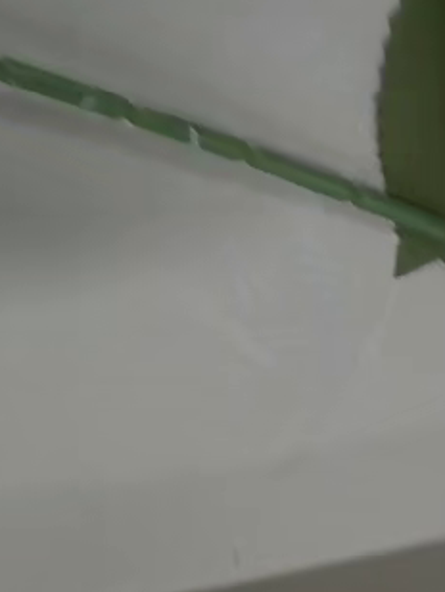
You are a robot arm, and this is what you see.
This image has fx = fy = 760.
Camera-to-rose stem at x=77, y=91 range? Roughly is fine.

Approximately 19 cm.

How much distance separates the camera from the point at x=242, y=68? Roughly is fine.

19 cm from the camera.

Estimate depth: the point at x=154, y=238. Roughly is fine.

The point at x=154, y=238 sits about 20 cm away.

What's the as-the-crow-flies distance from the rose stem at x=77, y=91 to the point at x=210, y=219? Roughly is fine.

The distance is about 5 cm.

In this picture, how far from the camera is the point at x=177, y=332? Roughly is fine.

Roughly 21 cm from the viewpoint.

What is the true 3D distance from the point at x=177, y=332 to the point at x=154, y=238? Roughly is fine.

I get 3 cm.

